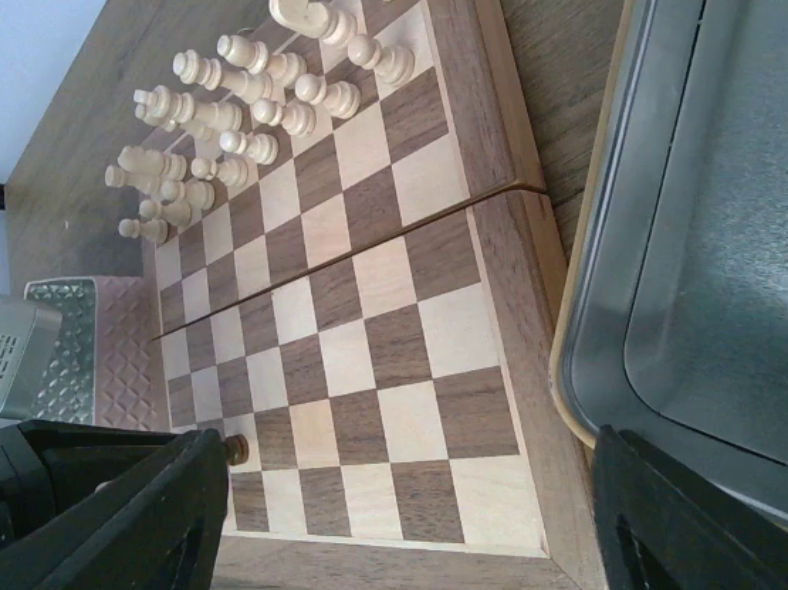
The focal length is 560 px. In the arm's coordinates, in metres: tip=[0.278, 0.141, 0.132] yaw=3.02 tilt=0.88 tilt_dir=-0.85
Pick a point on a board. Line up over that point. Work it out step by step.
Board: pixel (435, 143)
Going straight down, the gripper lands at: (577, 417)
Error right in the image ≈ -0.067 m
Error up in the image ≈ 0.093 m
Image right, in the arm's axes = (cos(yaw), sin(yaw)) = (cos(3.02), sin(3.02)) = (-0.993, 0.121)
Image up, in the arm's axes = (-sin(yaw), cos(yaw)) = (-0.121, -0.993)
Move = error right · image right + error up · image up = -0.067 · (-0.993, 0.121) + 0.093 · (-0.121, -0.993) = (0.055, -0.100) m
Goal = tip + move = (0.278, 0.141) + (0.055, -0.100) = (0.333, 0.041) m
Length of the move = √(0.055² + (-0.100)²) = 0.114 m
Lined up to begin with (within 0.02 m)? 0.114 ≥ 0.02, so no
